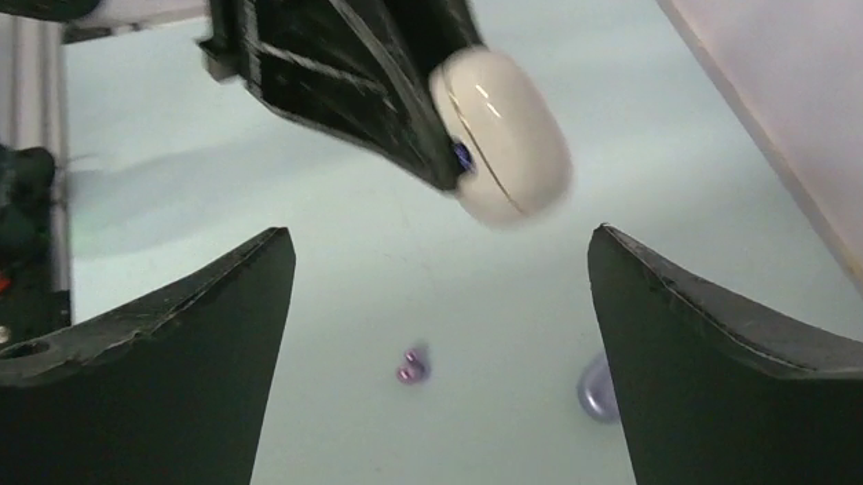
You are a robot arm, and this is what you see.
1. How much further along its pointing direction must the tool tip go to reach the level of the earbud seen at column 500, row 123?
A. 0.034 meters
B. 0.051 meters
A
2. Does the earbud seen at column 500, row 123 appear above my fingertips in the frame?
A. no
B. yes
B
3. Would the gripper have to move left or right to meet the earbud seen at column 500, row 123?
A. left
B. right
B
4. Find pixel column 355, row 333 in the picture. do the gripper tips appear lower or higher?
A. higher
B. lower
A
